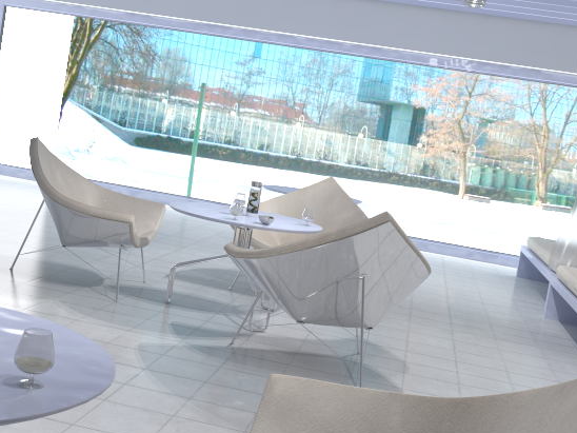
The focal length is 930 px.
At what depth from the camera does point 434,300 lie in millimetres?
6624

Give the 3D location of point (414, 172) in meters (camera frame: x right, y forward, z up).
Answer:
(1.51, 11.33, 0.54)

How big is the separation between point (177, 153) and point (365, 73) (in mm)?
2555

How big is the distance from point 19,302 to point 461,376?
6.99ft

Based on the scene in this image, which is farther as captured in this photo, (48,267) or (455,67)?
(455,67)

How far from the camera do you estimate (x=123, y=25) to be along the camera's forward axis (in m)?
11.7

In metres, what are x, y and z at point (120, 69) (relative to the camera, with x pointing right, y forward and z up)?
(-2.15, 11.77, 1.88)

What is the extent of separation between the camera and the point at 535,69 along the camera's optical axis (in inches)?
372

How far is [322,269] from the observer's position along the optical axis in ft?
12.7

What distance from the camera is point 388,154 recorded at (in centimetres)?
1135

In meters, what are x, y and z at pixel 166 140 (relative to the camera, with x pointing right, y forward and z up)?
(-1.54, 11.74, 0.96)

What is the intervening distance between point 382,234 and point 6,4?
7751 mm

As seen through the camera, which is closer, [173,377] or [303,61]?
[173,377]

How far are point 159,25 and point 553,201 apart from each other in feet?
16.4

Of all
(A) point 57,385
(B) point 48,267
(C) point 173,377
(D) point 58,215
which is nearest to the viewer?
(A) point 57,385

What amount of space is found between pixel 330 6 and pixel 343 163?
7.93 ft

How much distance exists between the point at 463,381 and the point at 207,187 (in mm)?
7615

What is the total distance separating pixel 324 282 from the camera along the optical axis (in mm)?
3922

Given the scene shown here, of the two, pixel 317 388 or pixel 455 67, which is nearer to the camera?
pixel 317 388

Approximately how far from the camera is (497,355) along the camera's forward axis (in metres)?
5.13

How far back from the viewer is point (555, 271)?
683 cm

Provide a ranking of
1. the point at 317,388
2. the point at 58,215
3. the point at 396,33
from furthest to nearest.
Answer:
the point at 396,33, the point at 58,215, the point at 317,388

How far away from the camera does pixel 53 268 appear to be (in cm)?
543
